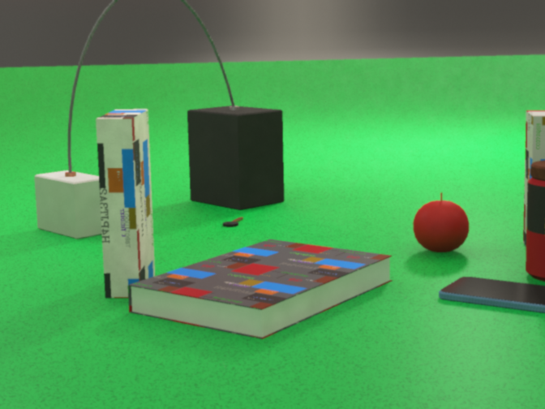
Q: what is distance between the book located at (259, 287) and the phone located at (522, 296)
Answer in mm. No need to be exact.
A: Estimated: 263 mm.
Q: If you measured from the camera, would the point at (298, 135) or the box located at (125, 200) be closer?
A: The box located at (125, 200), it seems.
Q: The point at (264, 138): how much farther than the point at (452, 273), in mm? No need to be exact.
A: Roughly 405 mm.
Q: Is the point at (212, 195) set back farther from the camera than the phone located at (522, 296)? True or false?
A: True
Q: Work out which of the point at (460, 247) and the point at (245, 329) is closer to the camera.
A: The point at (245, 329), by the look of it.
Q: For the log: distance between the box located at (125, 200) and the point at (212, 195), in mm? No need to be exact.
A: It comes to 531 mm.
